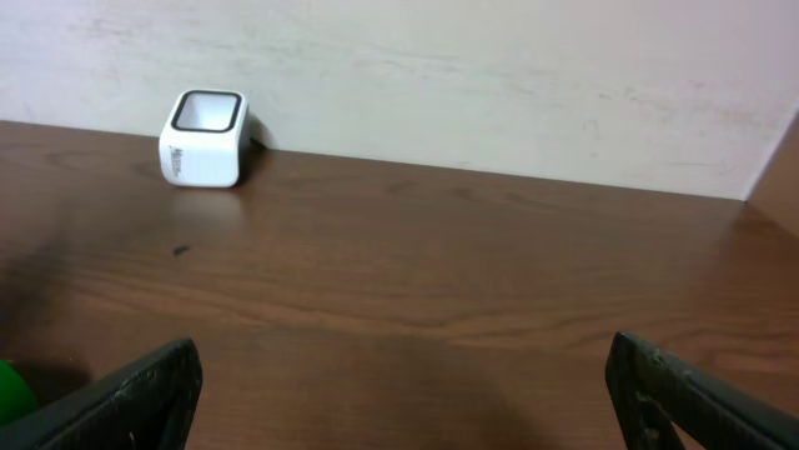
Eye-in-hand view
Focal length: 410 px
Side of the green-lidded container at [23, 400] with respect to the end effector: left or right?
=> left
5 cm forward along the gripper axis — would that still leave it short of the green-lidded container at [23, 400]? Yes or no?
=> yes
